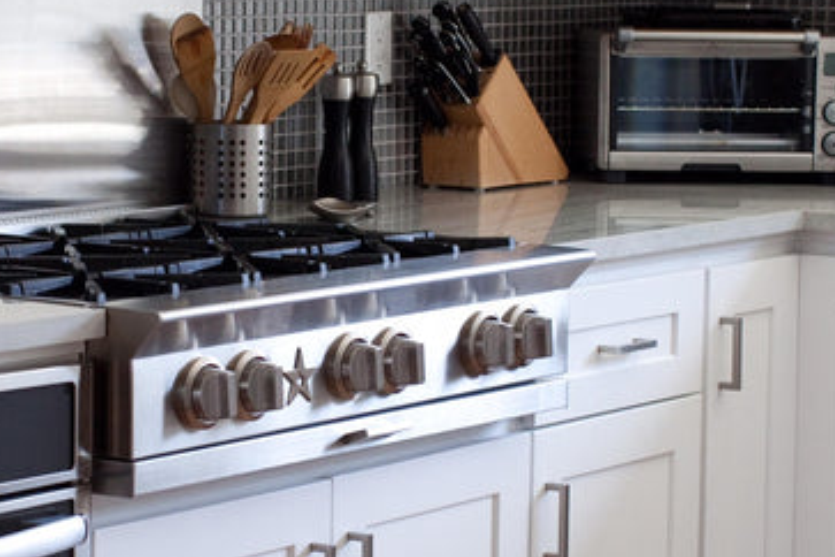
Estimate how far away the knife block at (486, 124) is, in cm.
434.0
